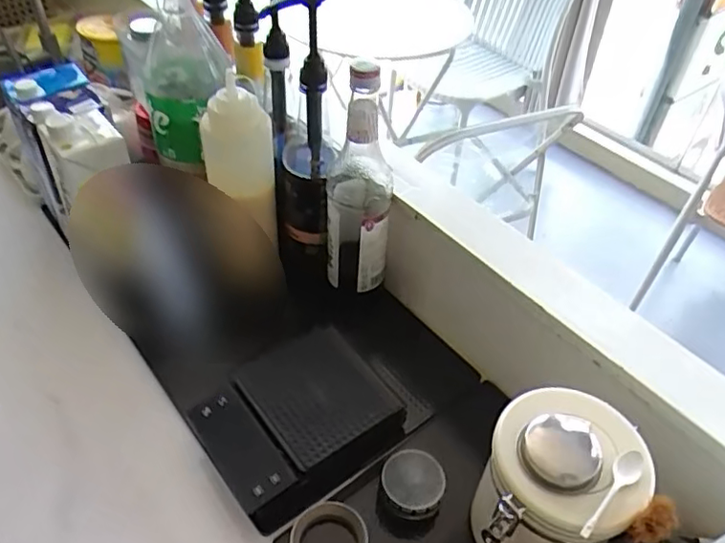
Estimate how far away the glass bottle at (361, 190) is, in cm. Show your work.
Endpoints: (359, 58), (359, 293)
Actual span ≈ 26.8 cm
Span in the image = 293 − 58 = 235 px
Focal length ≈ 620 px
Distance = focal length × actual span / span in the image = 620 × 26.8 / 235 = 70.7 cm
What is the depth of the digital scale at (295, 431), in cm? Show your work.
Endpoints: (222, 478), (373, 369)
Actual span ≈ 19.2 cm
Span in the image = √((373 − 222)² + (478 − 369)²) = 186 px
Distance = focal length × actual span / span in the image = 620 × 19.2 / 186 = 64.0 cm
